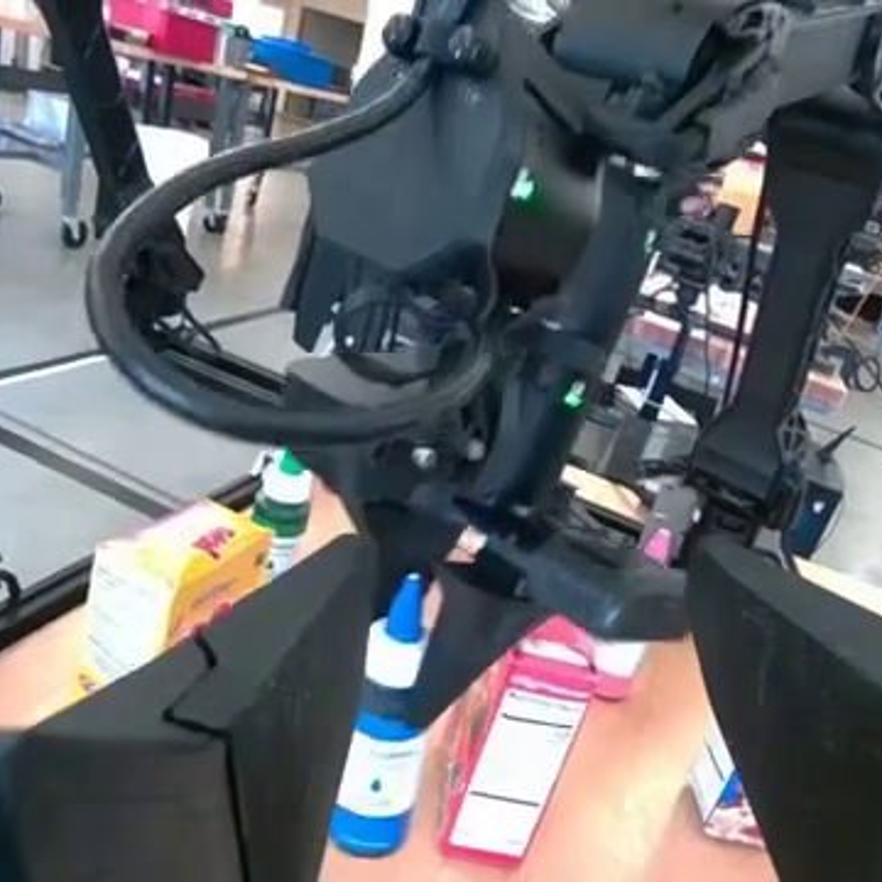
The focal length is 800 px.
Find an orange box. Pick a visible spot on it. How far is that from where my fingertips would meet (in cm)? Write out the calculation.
Where the fingertips would meet: at (541, 570), depth ≈ 10.9 cm
Orange box: at (177, 572), depth ≈ 31.9 cm
Forward = object depth - fingertip depth = 31.9 - 10.9 = 21.0 cm
Right of the fingertips ≈ -12.5 cm
Down from the fingertips ≈ 3.6 cm
Total distance = sqrt(forward^2 + right^2 + down^2) = sqrt(21.0^2 + (-12.5)^2 + 3.6^2) = 24.7 cm
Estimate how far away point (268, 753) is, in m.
0.066
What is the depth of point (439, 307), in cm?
24.2
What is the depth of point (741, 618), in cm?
9.0
